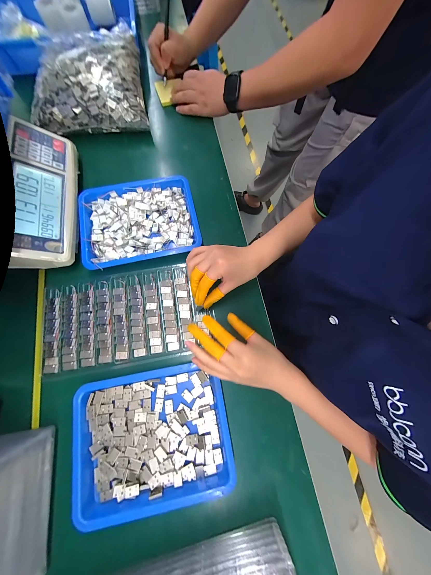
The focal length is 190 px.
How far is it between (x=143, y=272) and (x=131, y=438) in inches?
10.37

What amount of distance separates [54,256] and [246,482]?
1.540 ft

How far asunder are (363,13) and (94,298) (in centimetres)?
58.3

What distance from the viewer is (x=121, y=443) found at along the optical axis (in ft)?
0.91

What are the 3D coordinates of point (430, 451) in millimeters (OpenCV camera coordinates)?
(176, 134, 154)

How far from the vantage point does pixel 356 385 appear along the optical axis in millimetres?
199

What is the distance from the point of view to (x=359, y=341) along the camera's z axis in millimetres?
183

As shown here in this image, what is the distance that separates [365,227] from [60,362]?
1.495 feet

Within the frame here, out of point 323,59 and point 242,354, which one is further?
point 323,59

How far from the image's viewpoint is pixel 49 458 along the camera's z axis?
10.67 inches

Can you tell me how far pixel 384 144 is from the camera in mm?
179

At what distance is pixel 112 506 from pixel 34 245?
0.40 metres

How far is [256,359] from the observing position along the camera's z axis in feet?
0.83

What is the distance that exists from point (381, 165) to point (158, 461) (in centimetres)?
45.2

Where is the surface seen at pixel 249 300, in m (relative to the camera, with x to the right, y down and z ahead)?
(0.066, 0.025, 0.366)

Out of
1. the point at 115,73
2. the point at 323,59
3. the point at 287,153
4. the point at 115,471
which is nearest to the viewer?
the point at 115,471

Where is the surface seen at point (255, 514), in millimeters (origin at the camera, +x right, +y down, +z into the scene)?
(58, 333, 276)

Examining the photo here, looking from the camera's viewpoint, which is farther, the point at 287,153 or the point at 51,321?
the point at 287,153

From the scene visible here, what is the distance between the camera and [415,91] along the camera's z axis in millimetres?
161

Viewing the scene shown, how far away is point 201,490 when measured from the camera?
0.858ft

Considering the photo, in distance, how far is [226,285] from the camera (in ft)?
0.97

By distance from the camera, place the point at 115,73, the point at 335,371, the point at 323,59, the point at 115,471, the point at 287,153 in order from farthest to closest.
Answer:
the point at 287,153
the point at 115,73
the point at 323,59
the point at 115,471
the point at 335,371
